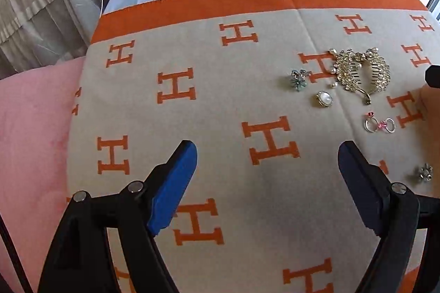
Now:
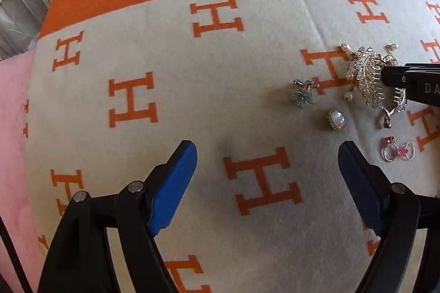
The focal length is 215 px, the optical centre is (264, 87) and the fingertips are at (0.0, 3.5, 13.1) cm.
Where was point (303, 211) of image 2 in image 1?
[300, 165]
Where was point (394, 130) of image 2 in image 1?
[374, 109]
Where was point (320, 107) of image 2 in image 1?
[312, 90]
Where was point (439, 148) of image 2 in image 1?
[421, 127]
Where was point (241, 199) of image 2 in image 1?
[253, 151]
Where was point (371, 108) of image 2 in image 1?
[354, 93]
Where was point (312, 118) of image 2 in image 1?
[306, 97]
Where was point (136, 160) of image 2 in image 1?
[177, 127]
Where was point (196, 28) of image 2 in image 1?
[224, 40]
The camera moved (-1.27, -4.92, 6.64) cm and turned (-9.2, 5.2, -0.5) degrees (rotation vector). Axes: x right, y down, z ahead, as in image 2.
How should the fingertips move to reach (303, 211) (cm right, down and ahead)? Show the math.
In image 1: (300, 165)
Lens distortion: too large to triangulate
Depth ≈ 13.6 cm
Right of the camera ≈ 2.8 cm
Down from the camera ≈ 9.0 cm
Offset = (right, down, depth) − fingertips = (2.8, 9.0, 13.6) − (0.0, 3.5, 13.1) = (2.8, 5.5, 0.5) cm
Would the fingertips close on that exact spot? no
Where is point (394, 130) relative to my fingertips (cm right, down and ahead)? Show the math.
In image 1: (374, 109)
Lens distortion: too large to triangulate
Depth ≈ 16.8 cm
Right of the camera ≈ 11.8 cm
Down from the camera ≈ 3.9 cm
Offset = (right, down, depth) − fingertips = (11.8, 3.9, 16.8) − (0.0, 3.5, 13.1) = (11.8, 0.4, 3.7) cm
Would the fingertips close on that exact spot? no
